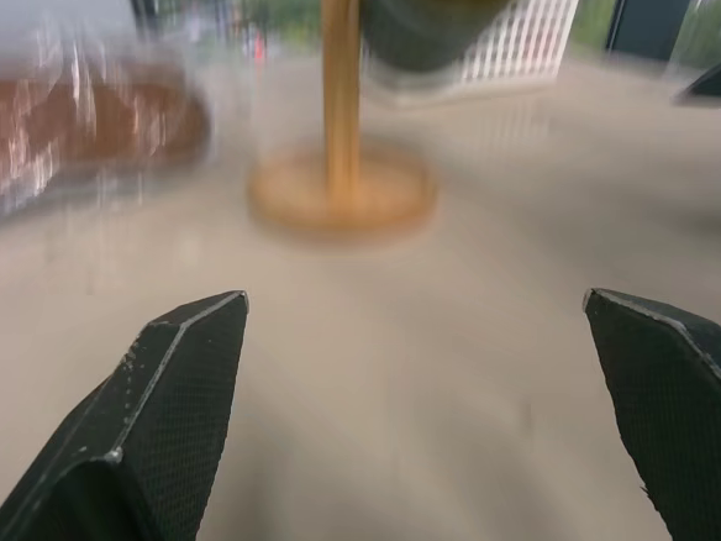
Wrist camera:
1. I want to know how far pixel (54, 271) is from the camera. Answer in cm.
24.7 cm
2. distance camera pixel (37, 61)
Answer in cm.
27.7 cm
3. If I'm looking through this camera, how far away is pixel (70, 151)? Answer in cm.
28.4 cm
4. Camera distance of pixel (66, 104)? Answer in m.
0.278 m
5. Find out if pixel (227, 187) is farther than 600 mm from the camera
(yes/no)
no
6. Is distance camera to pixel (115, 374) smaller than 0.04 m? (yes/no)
no
